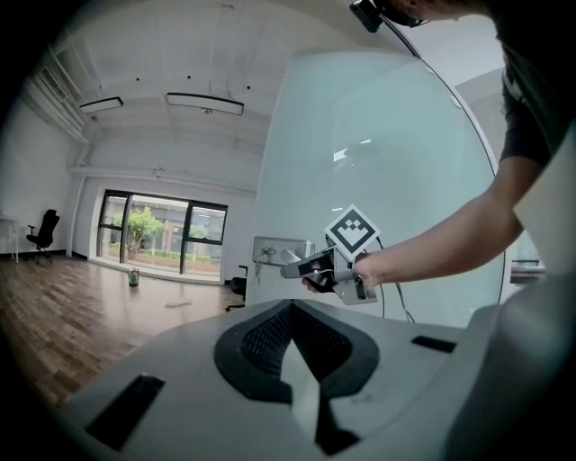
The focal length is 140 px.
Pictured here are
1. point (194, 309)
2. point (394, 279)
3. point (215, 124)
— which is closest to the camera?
point (394, 279)

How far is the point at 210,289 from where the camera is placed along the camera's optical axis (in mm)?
2393

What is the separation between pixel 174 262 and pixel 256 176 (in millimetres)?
2814

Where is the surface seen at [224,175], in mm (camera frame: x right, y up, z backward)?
(-1441, 1238, -2730)

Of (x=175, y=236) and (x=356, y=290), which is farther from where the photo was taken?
(x=175, y=236)

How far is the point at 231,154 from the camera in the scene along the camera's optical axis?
2.78 metres

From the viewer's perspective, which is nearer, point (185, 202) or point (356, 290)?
point (356, 290)

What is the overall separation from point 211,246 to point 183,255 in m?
0.73

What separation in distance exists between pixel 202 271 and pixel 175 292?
0.98 m

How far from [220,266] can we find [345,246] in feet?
10.33

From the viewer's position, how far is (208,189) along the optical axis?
9.133ft

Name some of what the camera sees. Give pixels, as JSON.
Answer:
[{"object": "lock plate", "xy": [271, 248]}]

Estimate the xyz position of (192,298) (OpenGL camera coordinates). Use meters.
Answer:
(-1.611, -1.124, -1.833)

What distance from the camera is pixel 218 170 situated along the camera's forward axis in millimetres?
2677

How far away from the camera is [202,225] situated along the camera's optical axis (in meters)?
2.88

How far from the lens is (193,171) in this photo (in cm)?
246.6

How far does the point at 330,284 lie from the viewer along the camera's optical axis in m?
0.25

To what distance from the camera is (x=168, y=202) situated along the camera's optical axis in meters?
2.59
